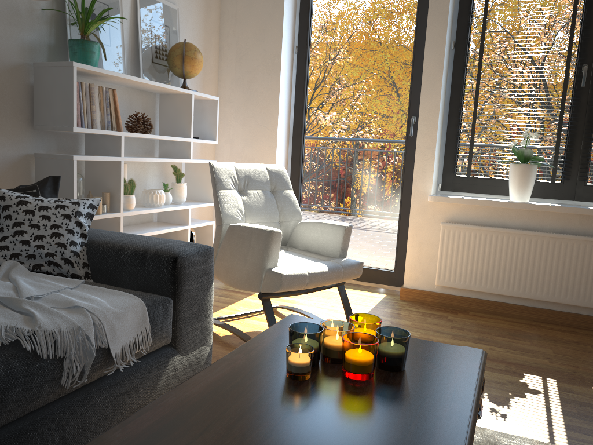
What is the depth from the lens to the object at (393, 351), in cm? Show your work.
Edges: (393, 326), (393, 371)
True size across the line of sight ~ 10.2 cm
Size in the image = 371 - 326 = 45 px
Focal length ~ 510 px
Distance = focal length * true size / size in the image = 510 * 10.2 / 45 = 115.6 cm
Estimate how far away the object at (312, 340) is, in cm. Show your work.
Edges: (312, 322), (312, 366)
True size across the line of sight ~ 9.9 cm
Size in the image = 366 - 322 = 44 px
Distance = focal length * true size / size in the image = 510 * 9.9 / 44 = 114.8 cm
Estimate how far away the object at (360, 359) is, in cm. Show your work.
Edges: (360, 332), (360, 380)
True size across the line of sight ~ 10.3 cm
Size in the image = 380 - 332 = 48 px
Distance = focal length * true size / size in the image = 510 * 10.3 / 48 = 109.4 cm
